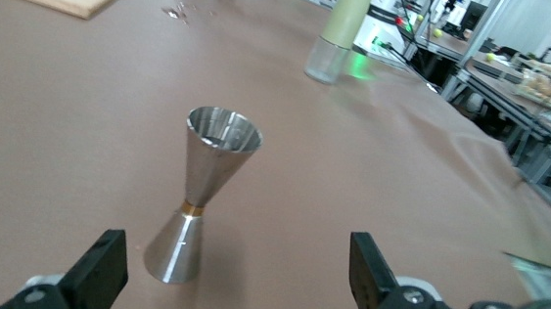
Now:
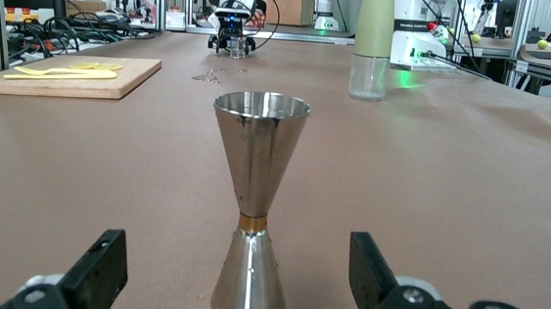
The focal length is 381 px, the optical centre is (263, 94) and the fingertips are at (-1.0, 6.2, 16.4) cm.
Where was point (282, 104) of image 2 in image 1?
[242, 128]
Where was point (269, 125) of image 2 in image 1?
[226, 154]
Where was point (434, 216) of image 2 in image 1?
[335, 215]
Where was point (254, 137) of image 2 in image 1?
[212, 159]
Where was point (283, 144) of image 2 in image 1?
[232, 167]
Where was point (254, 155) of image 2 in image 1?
[208, 170]
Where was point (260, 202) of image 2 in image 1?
[202, 198]
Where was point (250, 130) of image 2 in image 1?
[210, 153]
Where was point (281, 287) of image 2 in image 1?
[200, 255]
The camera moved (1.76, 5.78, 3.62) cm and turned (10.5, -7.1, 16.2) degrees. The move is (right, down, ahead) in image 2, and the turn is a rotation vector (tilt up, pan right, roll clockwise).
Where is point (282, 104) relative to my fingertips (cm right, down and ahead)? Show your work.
Same point in image 1: (242, 128)
Lens distortion: small
With the camera's turn undone = (242, 128) rotated by (-10.5, 7.1, -16.2) degrees = (310, 198)
Disparity in y = 198 − 104 = 94 px
Pixels from centre = 198 − 94 = 104 px
Depth = (focal length × move down − pixels from centre × move ahead) / disparity = (381 × 5.78 − 104 × 3.62) / 94 = (2202.18 − 376.48) / 94 = 1825.7 / 94 = 19.4 cm
Right of the camera = (x − centre x) × depth / focal length = (282 − 263) × 19.4 / 381 = 1.0 cm
Down from the camera = (y − centre y) × depth / focal length = (104 − 94) × 19.4 / 381 = 0.5 cm
Offset = (right, down, depth) − fingertips = (1.0, 0.5, 19.4) − (-1.0, 6.2, 16.4) = (2.0, -5.7, 3.0) cm
Between the fingers? no
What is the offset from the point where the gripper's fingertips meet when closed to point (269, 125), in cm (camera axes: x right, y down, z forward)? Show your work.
Same point in image 1: (226, 154)
Lens distortion: small
With the camera's turn undone = (226, 154) rotated by (-10.5, 7.1, -16.2) degrees = (301, 229)
Disparity in y = 229 − 125 = 104 px
Pixels from centre = 229 − 94 = 135 px
Depth = (focal length × move down − pixels from centre × move ahead) / disparity = (381 × 5.78 − 135 × 3.62) / 104 = (2202.18 − 488.7) / 104 = 1713.48 / 104 = 16.5 cm
Right of the camera = (x − centre x) × depth / focal length = (269 − 263) × 16.5 / 381 = 0.3 cm
Down from the camera = (y − centre y) × depth / focal length = (125 − 94) × 16.5 / 381 = 1.3 cm
Offset = (right, down, depth) − fingertips = (0.3, 1.3, 16.5) − (-1.0, 6.2, 16.4) = (1.3, -4.9, 0.1) cm
Between the fingers? no
